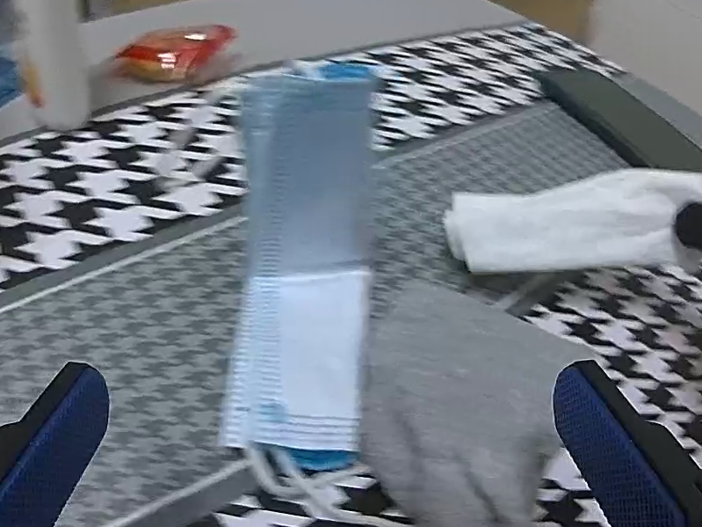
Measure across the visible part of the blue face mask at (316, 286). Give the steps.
Actual size ≈ 5.0 cm
Endpoints: (243, 282), (370, 290)
Apparent size = √((370 - 243)² + (290 - 282)²) = 127 px
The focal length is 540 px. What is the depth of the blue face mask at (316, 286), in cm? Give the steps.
Depth = focal length · actual size / apparent size = 540 · 5.0 / 127 = 21.3 cm
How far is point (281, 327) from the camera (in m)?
0.189
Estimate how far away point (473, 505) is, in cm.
11.8
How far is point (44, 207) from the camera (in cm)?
24.1
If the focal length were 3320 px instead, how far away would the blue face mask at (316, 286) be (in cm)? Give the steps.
Depth = focal length · actual size / apparent size = 3320 · 5.0 / 127 = 130.7 cm
